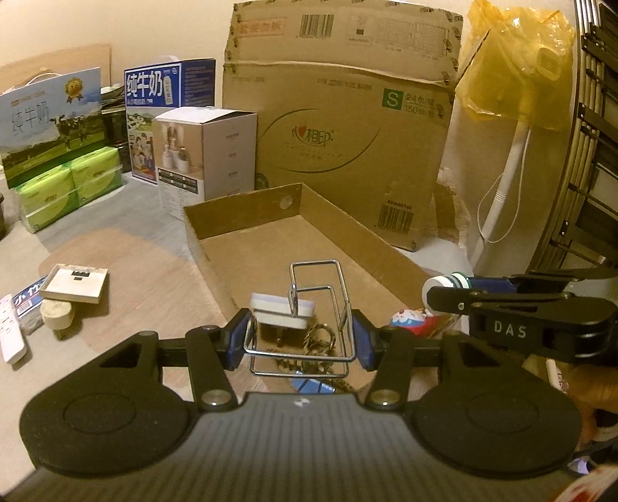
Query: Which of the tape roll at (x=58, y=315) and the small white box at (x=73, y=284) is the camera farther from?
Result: The small white box is the farther one.
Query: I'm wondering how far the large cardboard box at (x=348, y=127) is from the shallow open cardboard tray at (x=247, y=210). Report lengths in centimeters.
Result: I'd say 20.5 centimeters.
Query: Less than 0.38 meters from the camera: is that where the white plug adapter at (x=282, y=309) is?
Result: Yep.
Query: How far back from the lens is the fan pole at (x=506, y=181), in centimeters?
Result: Looks like 69.6 centimeters.
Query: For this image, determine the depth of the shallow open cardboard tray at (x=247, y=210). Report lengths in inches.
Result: Roughly 18.0 inches.
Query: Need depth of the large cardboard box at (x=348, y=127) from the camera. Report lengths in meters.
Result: Approximately 0.410 meters.
